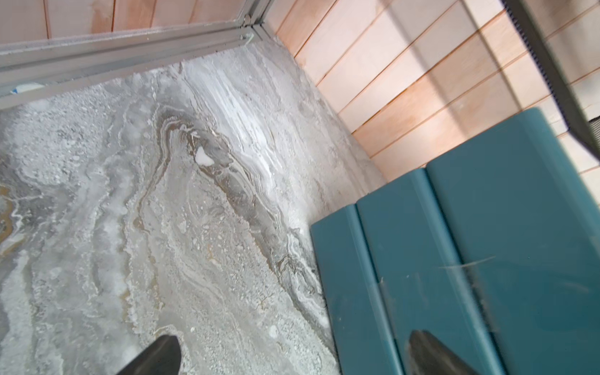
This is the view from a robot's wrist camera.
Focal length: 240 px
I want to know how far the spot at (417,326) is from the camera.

around 18.8 centimeters

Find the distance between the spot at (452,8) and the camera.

around 38.1 centimeters

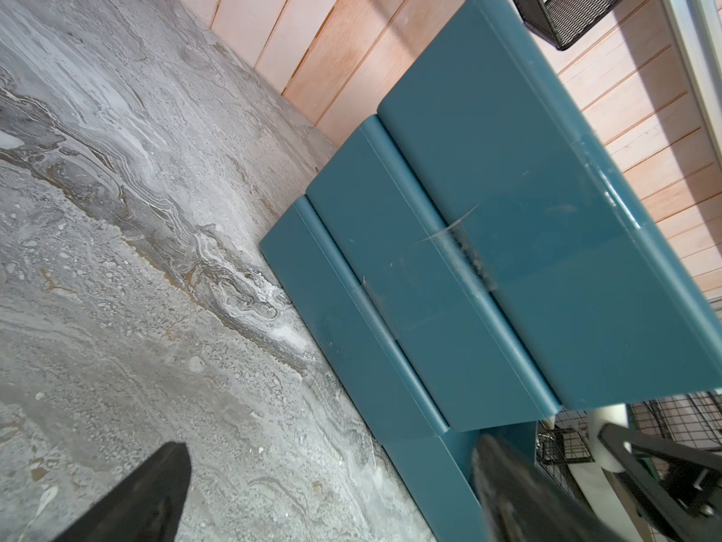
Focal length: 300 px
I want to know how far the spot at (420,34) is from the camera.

around 41.5 centimeters

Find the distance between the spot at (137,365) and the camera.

around 17.0 centimeters

